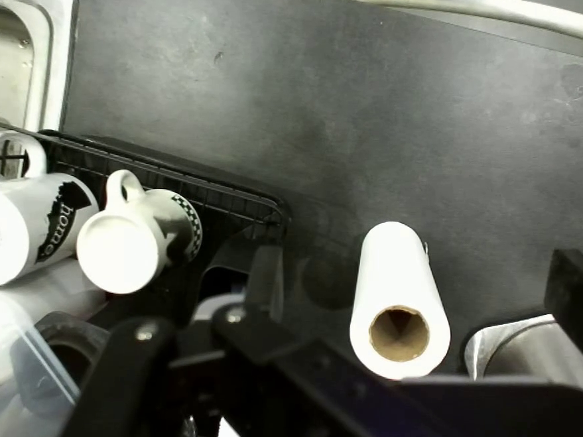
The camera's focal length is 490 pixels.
Need depth of the surface at x=566, y=406 from the camera.
(a) 0.054 m (b) 0.086 m
b
Depth reading at the surface at x=322, y=259?
(a) 1.029 m (b) 0.532 m
b
Tell me how far it is between the surface at x=233, y=319 and the surface at x=508, y=178.
(a) 0.438 m (b) 0.287 m
a
The surface at x=438, y=97 and the surface at x=142, y=430: which is further from the camera?
(a) the surface at x=438, y=97 (b) the surface at x=142, y=430
a
Find the distance between the surface at x=233, y=319 and the camera.
(a) 0.112 m (b) 0.067 m (c) 0.188 m
a
